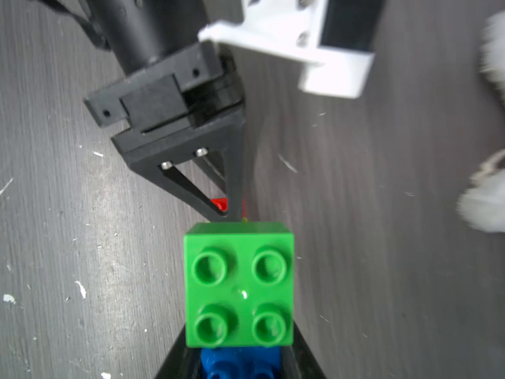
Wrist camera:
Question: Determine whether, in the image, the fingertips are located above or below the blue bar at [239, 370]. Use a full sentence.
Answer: The fingertips appear above the blue bar at [239, 370] in the image.

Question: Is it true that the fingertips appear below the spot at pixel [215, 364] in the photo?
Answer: No.

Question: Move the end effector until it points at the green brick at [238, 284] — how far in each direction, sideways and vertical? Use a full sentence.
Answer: In the wrist camera view, aligning the jaws with the green brick at [238, 284] takes a move of 0.1 inches to the left and 1.4 inches up.

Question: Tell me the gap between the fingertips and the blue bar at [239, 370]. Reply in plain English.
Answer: Straight-line range from the fingertips to the blue bar at [239, 370]: 0.7 inches.

